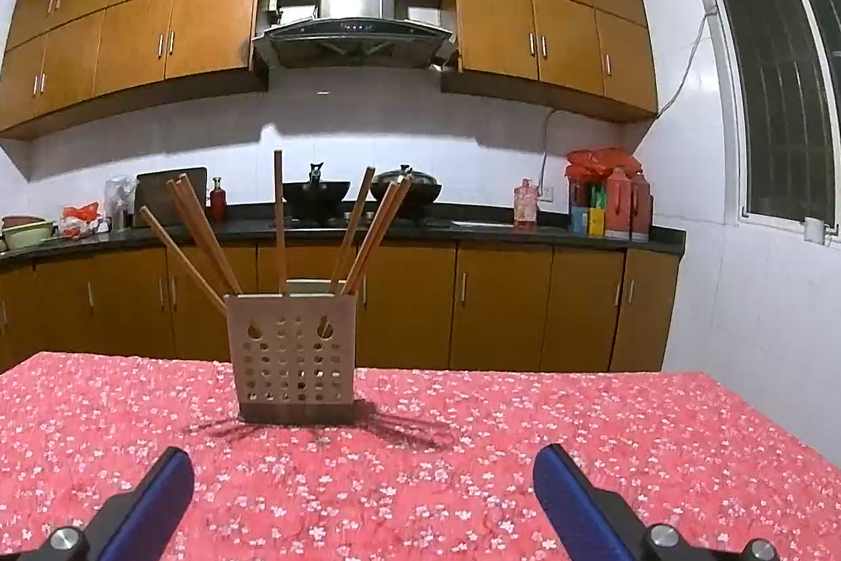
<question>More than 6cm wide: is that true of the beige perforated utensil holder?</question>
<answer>Yes.</answer>
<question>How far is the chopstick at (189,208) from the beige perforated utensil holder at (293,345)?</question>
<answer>Roughly 16.8cm.</answer>
